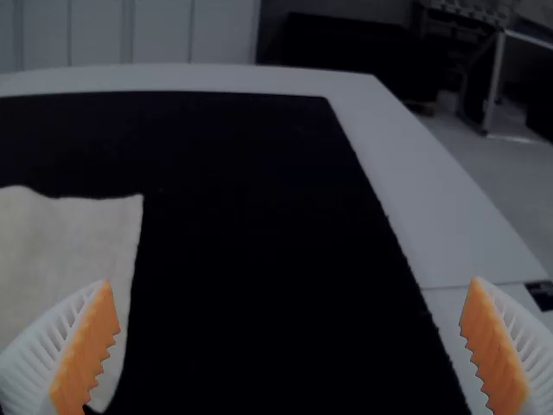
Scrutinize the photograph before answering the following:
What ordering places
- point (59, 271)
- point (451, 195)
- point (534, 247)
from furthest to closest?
point (534, 247) > point (451, 195) > point (59, 271)

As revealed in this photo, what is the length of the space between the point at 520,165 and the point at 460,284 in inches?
109.03

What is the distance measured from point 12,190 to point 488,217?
22.40 inches

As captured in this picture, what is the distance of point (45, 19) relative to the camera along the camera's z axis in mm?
3055

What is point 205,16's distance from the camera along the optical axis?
3.26 meters

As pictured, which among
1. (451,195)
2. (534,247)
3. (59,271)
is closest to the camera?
(59,271)

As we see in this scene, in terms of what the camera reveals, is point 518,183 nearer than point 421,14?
Yes

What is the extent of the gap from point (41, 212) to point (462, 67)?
402.4 cm

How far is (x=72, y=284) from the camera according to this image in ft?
1.20

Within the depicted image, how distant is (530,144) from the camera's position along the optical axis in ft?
10.47

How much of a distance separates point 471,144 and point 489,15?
1.59 m

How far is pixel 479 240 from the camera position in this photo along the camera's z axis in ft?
1.65

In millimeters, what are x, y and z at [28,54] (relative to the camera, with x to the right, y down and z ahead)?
(-2100, -1343, 3183)

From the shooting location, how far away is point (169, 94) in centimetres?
80.1

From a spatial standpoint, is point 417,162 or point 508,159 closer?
point 417,162

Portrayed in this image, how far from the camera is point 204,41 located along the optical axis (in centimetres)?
336.5

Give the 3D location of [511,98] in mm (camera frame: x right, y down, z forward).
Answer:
(2113, -1083, 3809)

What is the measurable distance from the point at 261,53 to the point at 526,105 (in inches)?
98.31

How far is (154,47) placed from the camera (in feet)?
10.98

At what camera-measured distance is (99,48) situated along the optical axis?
10.763 feet

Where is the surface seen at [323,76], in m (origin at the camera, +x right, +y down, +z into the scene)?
(0.090, -0.311, 1.023)

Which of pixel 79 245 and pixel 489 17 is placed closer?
pixel 79 245

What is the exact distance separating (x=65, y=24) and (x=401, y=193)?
349.0cm
